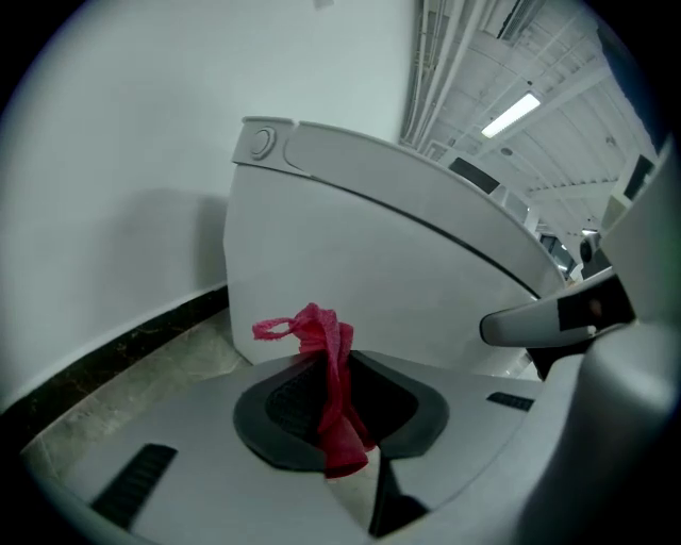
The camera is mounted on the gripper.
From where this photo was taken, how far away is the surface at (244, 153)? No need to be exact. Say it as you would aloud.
Eighteen centimetres.
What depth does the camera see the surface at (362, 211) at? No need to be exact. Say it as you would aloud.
Sixteen centimetres.
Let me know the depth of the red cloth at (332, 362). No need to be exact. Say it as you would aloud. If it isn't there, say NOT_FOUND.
Seven centimetres.
